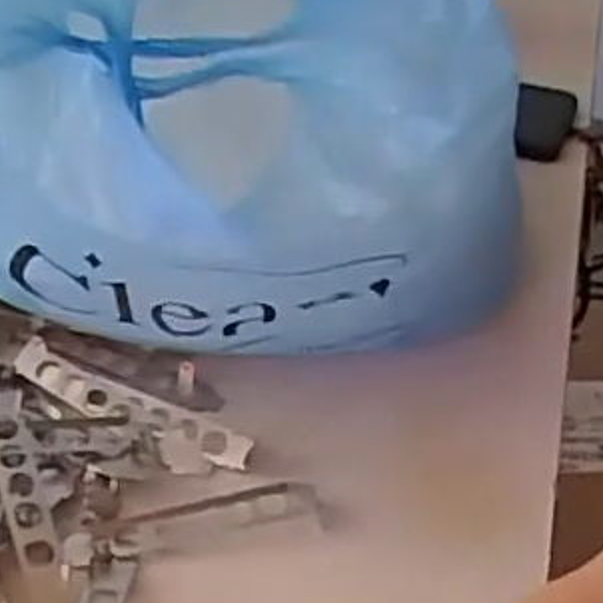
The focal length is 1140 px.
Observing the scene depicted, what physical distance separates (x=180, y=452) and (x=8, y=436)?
8.2 centimetres

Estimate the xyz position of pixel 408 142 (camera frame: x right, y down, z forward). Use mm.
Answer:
(47, -70, 504)

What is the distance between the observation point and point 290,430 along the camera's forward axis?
0.566m

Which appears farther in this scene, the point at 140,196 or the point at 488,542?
the point at 488,542

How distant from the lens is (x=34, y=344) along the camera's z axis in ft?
1.882

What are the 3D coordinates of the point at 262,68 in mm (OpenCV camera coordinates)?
(-19, -112, 548)

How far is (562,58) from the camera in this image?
45.55 inches

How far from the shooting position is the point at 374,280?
51.2 centimetres

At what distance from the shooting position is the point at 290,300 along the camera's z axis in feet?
1.642

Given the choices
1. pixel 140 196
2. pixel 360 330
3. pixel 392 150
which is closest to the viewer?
pixel 140 196

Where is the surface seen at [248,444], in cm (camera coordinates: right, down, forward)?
(-2.5, 6.8, 54.3)

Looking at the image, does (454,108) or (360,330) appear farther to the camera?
(360,330)

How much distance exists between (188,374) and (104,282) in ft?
0.383

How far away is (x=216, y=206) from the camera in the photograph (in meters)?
0.459

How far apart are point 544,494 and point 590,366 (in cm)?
61.9

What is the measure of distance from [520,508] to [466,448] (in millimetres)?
42

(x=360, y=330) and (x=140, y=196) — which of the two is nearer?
(x=140, y=196)

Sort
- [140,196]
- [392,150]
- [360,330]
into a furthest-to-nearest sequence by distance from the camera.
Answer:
[360,330] > [392,150] > [140,196]

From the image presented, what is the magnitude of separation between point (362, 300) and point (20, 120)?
0.176 metres

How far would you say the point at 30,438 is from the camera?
20.34 inches

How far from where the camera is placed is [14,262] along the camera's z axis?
20.05 inches

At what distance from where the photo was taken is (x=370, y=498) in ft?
1.784

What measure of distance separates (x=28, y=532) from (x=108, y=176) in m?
0.159
